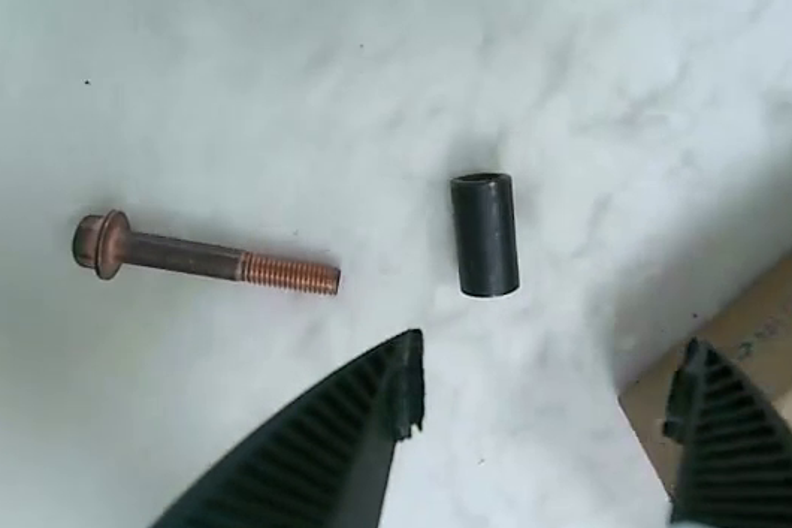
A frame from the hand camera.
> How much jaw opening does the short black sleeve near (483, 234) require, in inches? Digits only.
0.7
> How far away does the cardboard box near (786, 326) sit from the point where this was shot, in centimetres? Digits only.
18.5
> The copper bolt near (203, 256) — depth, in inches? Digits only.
7.7
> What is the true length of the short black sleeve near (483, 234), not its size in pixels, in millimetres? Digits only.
35
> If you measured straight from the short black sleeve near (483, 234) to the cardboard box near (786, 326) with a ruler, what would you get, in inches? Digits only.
3.4
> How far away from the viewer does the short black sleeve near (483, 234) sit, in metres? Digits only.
0.189
